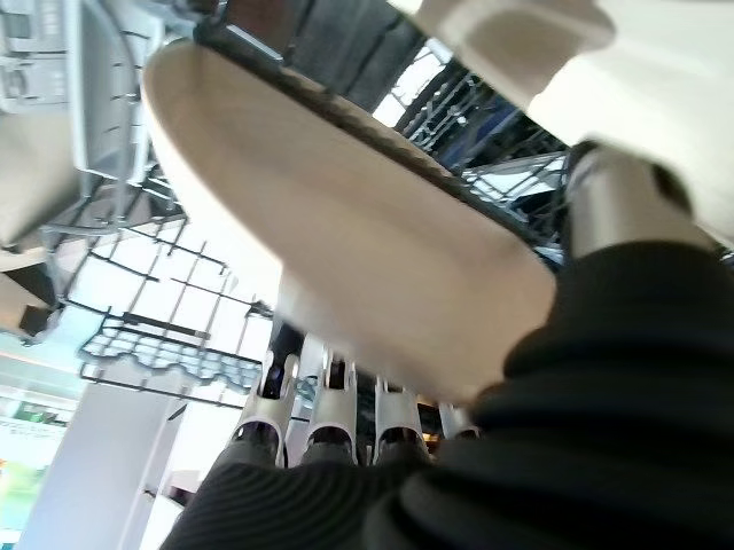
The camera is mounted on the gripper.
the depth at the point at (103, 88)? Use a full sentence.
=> The estimated depth of the point at (103, 88) from the camera is 0.188 meters.
